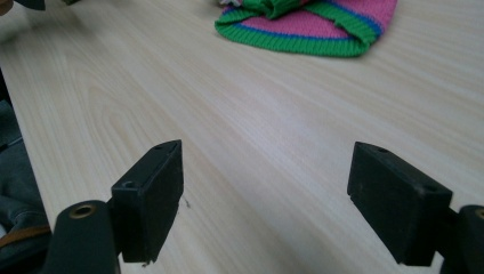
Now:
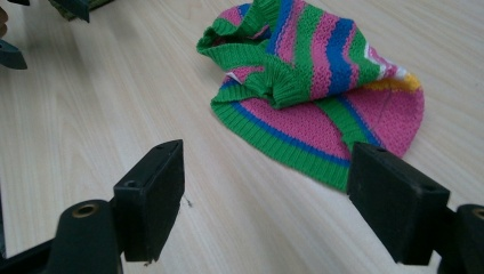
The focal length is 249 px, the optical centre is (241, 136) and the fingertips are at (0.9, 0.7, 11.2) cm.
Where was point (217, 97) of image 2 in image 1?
[219, 20]
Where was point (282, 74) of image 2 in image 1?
out of view
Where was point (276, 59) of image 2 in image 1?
out of view
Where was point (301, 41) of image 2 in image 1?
out of view
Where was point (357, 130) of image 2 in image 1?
[347, 15]
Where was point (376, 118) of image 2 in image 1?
[360, 5]
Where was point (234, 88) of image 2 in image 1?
[233, 13]
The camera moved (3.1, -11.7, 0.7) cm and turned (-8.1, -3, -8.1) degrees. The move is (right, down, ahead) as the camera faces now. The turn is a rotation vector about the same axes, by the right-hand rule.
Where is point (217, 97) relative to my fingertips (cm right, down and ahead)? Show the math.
Match in image 1: (219, 20)
Lens distortion: small
Corrected for the turn = (219, 20) rotated by (8.1, 3, 8.1) degrees = (251, -27)
Shift in y = -27 - 97 = -124 px
Pixels from centre = -27 - 136 = -163 px
Depth = (focal length * move down - pixels from centre * move ahead) / shift = (249 * (-11.7) - (-163) * 0.7) / (-124) = (-2913.3 - (-114.1)) / (-124) = -2799.2 / (-124) = 22.6 cm
Right of the camera = (x - centre x) * depth / focal length = (217 - 241) * 22.6 / 249 = -2.2 cm
Down from the camera = (y - centre y) * depth / focal length = (97 - 136) * 22.6 / 249 = -3.5 cm
Offset = (right, down, depth) - fingertips = (-2.2, -3.5, 22.6) - (0.9, 0.7, 11.2) = (-3.1, -4.2, 11.4) cm
Would the fingertips close on that exact spot? no
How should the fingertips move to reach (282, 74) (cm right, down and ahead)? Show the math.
Match in image 1: out of view, so can't triangulate
Estimated depth ~ 18.4 cm
Right of the camera = (x - centre x) * depth / focal length = (282 - 241) * 18.4 / 249 = 3.0 cm
Down from the camera = (y - centre y) * depth / focal length = (74 - 136) * 18.4 / 249 = -4.6 cm
Offset = (right, down, depth) - fingertips = (3.0, -4.6, 18.4) - (0.9, 0.7, 11.2) = (2.1, -5.3, 7.2) cm
Would the fingertips close on that exact spot? no
